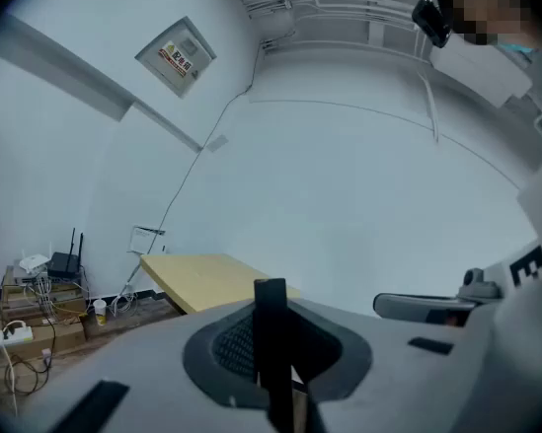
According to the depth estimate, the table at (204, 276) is 22.1 inches from the camera.
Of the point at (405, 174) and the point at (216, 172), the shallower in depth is the point at (405, 174).
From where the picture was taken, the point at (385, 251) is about 28.4 inches away.
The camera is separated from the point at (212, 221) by 43.9 inches.
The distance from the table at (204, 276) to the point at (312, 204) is 28.1 inches.
